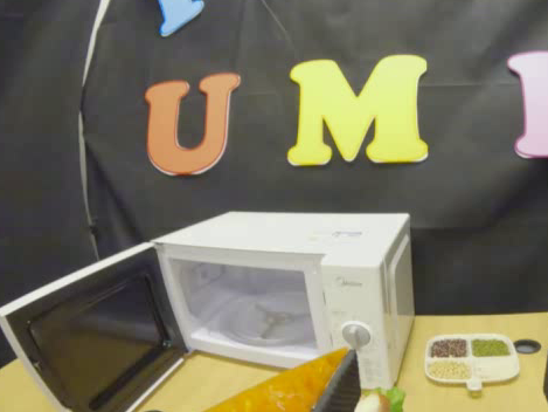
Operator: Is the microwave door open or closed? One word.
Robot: Open
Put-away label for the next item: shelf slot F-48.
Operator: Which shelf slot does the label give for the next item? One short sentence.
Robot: The label gives shelf slot F-48.
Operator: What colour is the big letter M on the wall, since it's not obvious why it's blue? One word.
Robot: Yellow
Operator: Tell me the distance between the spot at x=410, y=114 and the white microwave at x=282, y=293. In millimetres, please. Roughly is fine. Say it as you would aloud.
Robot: Five hundred fifty-one millimetres
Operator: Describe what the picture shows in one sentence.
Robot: A white microwave with its door open sits on a wooden table in front of a black backdrop with colourful letters, with a small divided dish to its right.
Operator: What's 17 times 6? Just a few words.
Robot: It's 102.
